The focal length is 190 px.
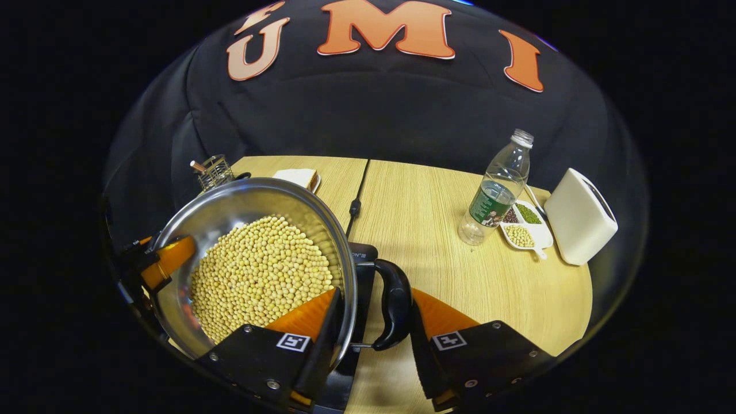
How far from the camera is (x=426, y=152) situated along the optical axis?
421mm

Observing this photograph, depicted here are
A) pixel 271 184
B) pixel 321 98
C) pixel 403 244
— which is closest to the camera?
pixel 271 184

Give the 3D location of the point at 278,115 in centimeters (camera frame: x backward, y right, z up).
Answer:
(-38.8, -24.4, 29.2)

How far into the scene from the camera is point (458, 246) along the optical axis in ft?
0.78

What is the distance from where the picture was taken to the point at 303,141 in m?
0.45

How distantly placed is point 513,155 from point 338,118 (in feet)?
1.24

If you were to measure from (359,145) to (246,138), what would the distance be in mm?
372

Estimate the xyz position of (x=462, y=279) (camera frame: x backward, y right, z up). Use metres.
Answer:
(-0.200, 0.122, -0.100)

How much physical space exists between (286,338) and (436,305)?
88 mm

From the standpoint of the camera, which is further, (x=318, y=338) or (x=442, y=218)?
(x=442, y=218)

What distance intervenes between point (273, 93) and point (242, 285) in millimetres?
490

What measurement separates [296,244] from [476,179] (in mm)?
378

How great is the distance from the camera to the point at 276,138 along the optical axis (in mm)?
447

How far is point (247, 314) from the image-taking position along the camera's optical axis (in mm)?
124

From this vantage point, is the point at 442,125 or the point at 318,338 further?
the point at 442,125

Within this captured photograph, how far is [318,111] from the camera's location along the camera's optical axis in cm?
37.2

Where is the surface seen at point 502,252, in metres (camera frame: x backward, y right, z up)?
(-0.221, 0.207, -0.072)

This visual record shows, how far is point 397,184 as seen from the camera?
0.34m

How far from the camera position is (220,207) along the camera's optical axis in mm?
177

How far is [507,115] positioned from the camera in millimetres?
287

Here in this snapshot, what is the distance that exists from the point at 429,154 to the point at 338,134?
9.25 inches

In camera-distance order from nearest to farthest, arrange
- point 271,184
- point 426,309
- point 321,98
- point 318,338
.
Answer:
point 318,338 → point 426,309 → point 271,184 → point 321,98
